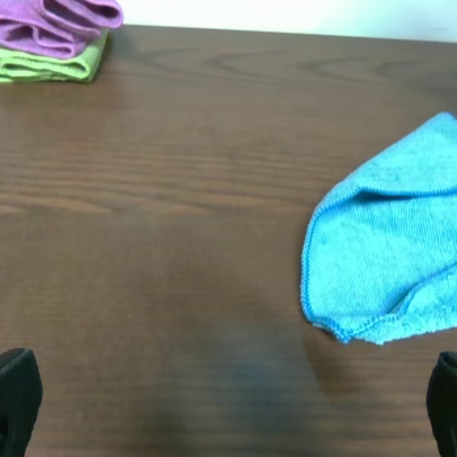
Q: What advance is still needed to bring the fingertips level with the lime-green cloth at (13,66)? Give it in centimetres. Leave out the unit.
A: 37.2
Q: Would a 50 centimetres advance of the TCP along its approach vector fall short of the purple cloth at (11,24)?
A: No.
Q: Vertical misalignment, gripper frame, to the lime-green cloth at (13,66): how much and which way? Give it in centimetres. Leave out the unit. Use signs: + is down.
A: -2.7
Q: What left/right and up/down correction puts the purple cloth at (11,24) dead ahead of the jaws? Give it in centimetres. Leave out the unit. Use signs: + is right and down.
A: -20.6, -6.5
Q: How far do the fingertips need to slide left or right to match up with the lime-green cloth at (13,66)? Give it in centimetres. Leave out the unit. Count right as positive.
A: -21.5
